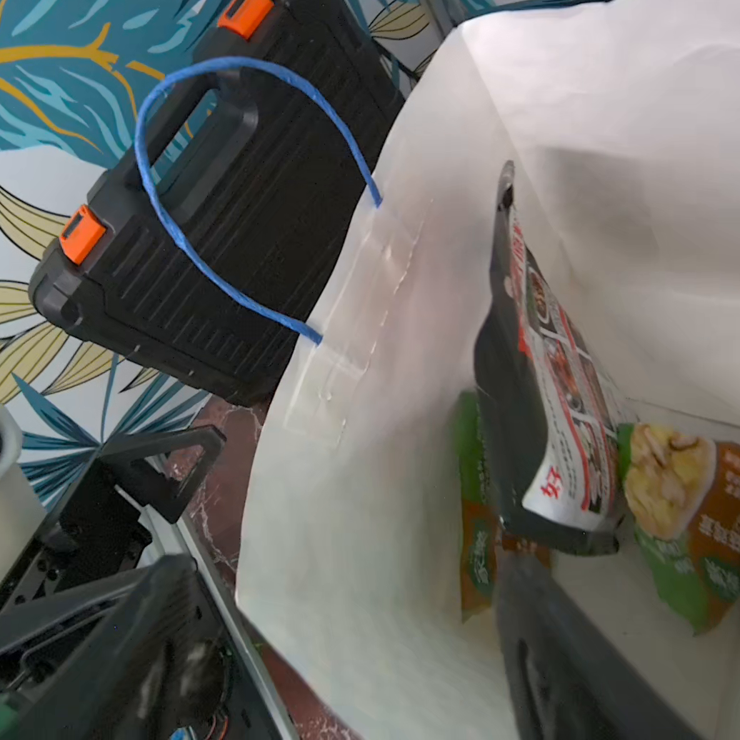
How far across, left or right, is the black case near (x=261, y=191) from the jaws? Reply in plain English. Around 80 millimeters left.
what's the forward distance to the black case near (x=261, y=191) from the fingertips along the gripper's pointing direction
Reply in plain English. About 389 millimeters, forward only.
